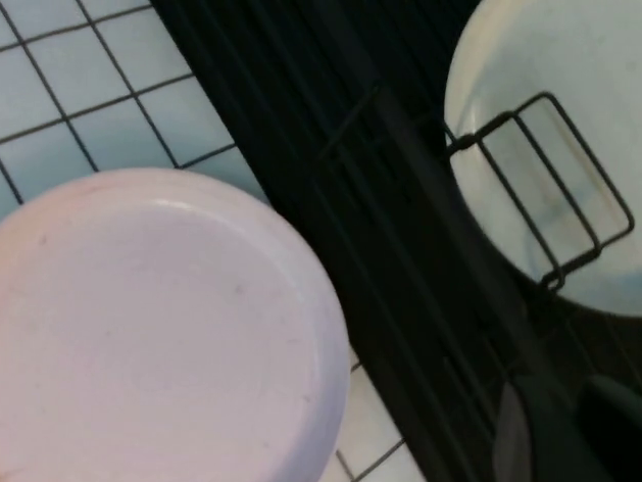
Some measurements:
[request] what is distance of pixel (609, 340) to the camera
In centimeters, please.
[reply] 45.0 cm.
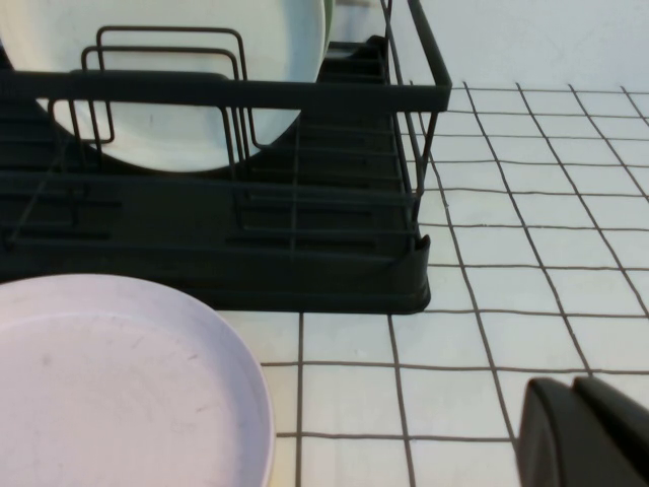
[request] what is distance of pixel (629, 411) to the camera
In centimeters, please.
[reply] 9.7 cm.
